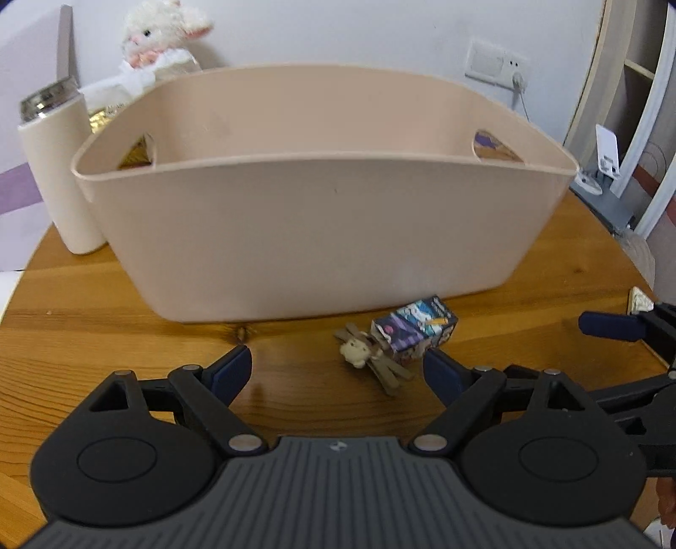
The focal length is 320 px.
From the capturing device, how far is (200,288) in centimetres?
15.0

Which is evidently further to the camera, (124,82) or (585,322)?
(124,82)

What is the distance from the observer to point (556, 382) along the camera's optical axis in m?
0.080

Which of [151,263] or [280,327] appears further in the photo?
[280,327]

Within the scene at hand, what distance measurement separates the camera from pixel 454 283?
19.2cm

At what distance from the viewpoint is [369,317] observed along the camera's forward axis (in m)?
0.201

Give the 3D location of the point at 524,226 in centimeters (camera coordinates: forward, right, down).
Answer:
(16.2, 10.9, -2.9)

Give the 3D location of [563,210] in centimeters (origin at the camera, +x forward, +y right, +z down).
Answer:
(34.6, 30.7, -8.9)

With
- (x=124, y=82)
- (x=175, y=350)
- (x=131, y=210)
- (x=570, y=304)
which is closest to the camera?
(x=131, y=210)

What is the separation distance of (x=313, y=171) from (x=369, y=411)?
0.126 metres

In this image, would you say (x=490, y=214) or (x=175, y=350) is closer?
(x=490, y=214)

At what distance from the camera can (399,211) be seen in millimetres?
131

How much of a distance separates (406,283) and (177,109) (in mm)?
243

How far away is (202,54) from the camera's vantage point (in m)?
0.418

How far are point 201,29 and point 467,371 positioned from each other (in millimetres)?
520

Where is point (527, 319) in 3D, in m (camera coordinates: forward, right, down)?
(0.214, 0.147, 0.034)

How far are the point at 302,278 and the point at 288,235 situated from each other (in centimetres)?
3.1

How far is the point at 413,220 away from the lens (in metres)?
0.137

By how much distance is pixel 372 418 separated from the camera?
0.521 feet

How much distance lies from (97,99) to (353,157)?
1.376 ft

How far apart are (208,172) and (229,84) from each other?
7.82 inches

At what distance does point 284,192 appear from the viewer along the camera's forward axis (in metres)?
0.113

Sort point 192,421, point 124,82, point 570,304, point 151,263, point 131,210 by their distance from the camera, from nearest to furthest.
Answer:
point 192,421 → point 131,210 → point 151,263 → point 570,304 → point 124,82
